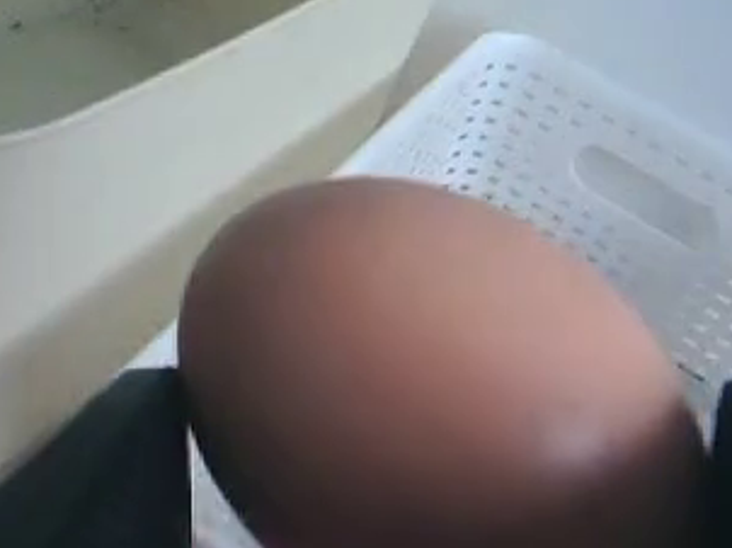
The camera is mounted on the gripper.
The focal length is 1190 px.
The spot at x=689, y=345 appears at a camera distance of 16.5 inches.
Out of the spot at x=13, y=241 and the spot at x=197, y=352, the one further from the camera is the spot at x=13, y=241.
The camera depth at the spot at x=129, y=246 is 11.8 inches.
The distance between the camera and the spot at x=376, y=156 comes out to 13.4 inches.
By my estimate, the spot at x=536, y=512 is 4.0 inches from the camera.
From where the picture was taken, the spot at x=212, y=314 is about 4.5 inches away.
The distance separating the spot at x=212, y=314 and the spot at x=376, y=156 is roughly 9.0 inches.
